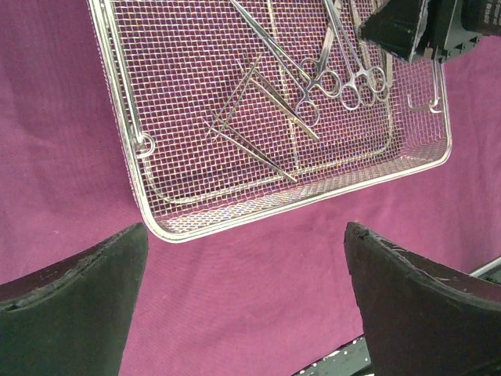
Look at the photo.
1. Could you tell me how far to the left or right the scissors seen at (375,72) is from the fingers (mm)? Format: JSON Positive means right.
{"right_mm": 157}
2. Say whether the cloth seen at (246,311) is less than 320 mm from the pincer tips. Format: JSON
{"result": true}
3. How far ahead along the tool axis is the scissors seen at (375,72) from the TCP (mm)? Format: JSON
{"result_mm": 289}
